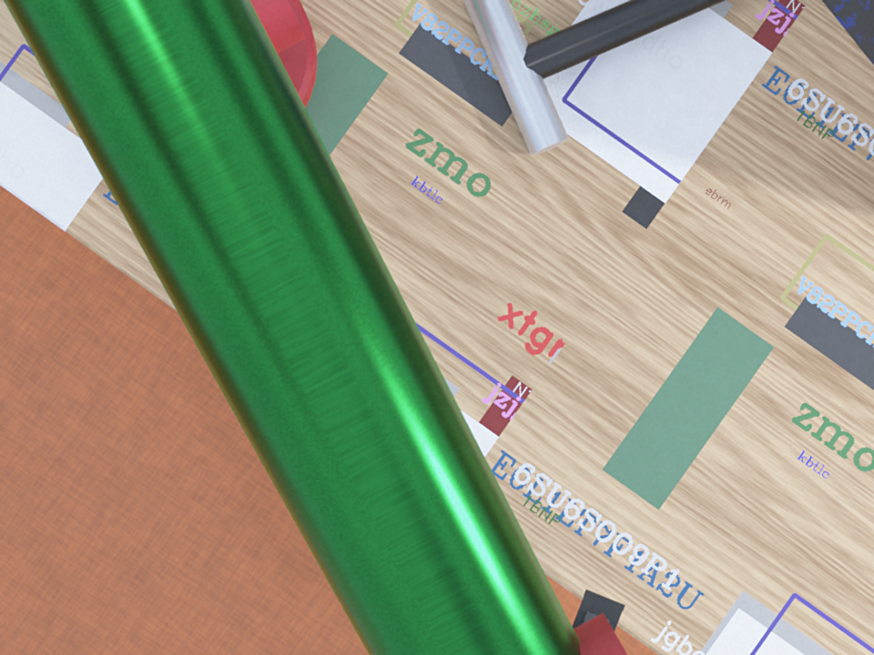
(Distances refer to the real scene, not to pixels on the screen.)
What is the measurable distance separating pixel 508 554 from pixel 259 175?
17.7 centimetres

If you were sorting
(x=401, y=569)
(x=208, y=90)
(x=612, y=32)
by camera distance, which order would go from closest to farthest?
(x=208, y=90) → (x=401, y=569) → (x=612, y=32)

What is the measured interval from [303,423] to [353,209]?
0.267 ft

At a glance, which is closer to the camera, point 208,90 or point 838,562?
point 208,90

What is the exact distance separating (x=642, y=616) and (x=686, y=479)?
9.4cm

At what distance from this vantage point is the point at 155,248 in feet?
1.991

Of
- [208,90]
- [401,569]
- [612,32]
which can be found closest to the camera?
[208,90]

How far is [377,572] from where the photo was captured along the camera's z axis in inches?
24.96

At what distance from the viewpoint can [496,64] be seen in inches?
43.09

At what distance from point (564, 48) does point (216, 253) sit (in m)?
0.542

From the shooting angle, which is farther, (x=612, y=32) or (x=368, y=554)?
(x=612, y=32)

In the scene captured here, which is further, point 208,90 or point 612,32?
point 612,32

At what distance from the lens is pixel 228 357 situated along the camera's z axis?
61.4 cm

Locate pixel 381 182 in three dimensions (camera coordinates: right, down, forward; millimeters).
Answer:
(-37, -95, 1114)

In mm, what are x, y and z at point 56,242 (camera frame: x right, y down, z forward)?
(-439, -98, 1961)

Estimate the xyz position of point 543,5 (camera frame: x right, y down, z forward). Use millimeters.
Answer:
(70, -212, 1117)

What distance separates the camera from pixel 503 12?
3.578 ft

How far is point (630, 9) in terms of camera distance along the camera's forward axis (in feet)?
3.580

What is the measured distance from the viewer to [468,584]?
2.090ft

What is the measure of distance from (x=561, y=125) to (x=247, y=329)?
52.7 centimetres

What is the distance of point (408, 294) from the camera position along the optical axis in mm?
1112

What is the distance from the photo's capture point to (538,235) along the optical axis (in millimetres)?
1113

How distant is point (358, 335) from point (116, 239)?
1.762 ft
